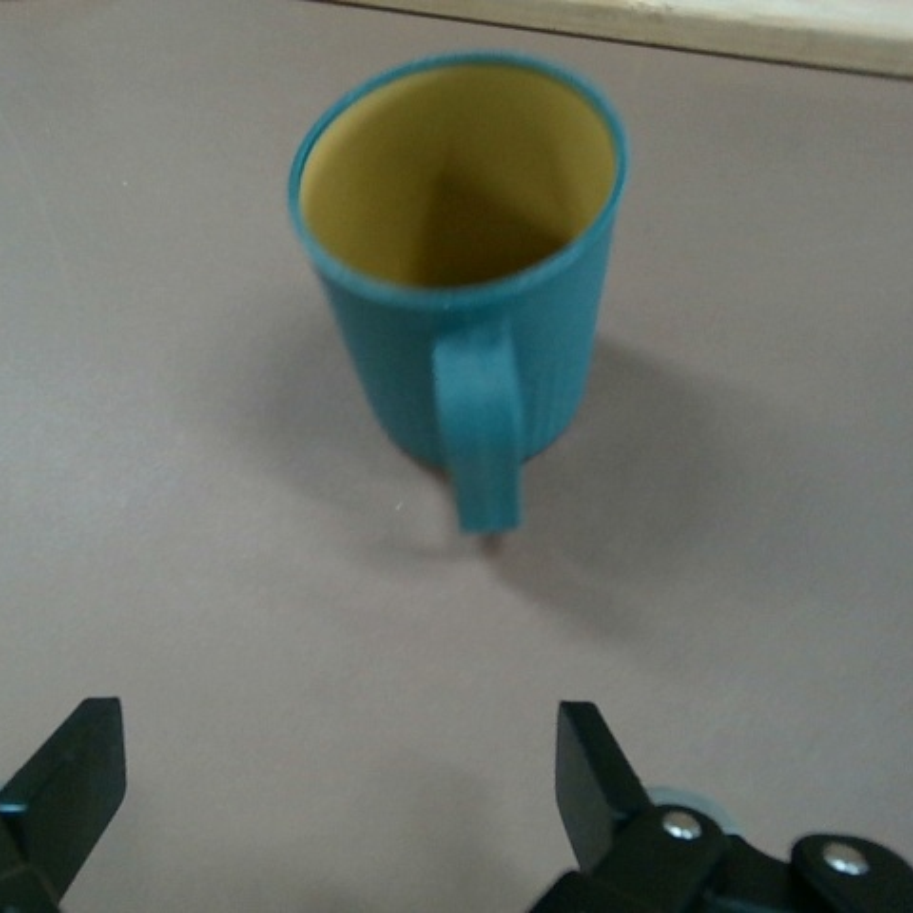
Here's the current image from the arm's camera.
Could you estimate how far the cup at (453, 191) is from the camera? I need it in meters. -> 0.223
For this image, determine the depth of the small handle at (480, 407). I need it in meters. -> 0.162
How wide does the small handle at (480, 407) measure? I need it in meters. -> 0.018
